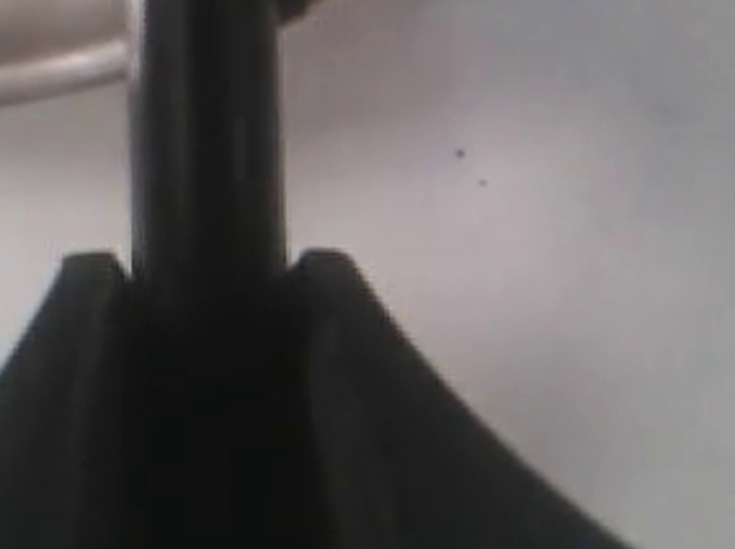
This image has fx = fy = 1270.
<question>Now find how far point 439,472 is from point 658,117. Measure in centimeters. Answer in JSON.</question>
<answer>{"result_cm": 7.3}</answer>
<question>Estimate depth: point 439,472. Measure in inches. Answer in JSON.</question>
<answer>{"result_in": 3.2}</answer>
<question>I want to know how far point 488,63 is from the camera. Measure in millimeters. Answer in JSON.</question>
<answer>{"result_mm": 142}</answer>
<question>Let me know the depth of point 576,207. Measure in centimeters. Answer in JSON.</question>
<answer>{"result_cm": 14.8}</answer>
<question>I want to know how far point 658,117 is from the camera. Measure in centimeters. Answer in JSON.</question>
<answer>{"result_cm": 14.3}</answer>
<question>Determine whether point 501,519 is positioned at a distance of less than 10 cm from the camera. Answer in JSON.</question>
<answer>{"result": true}</answer>
